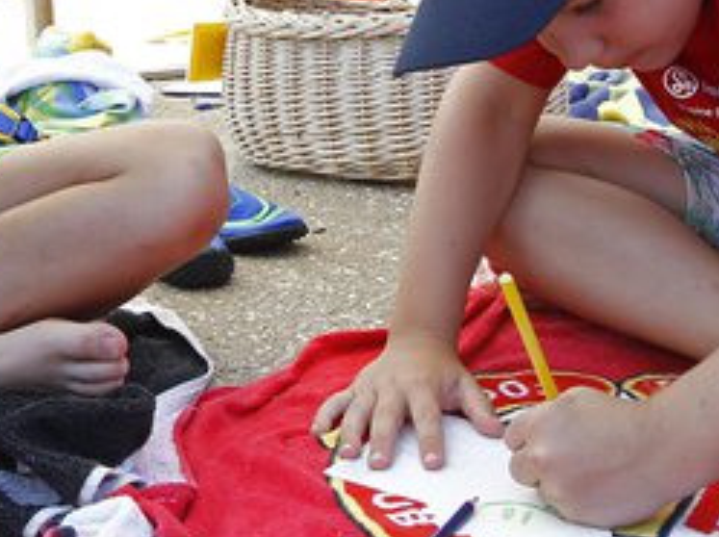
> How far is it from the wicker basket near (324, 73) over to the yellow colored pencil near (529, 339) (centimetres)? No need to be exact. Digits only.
83
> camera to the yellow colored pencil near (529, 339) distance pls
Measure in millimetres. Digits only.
1292
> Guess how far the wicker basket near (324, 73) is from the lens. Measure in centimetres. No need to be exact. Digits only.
210
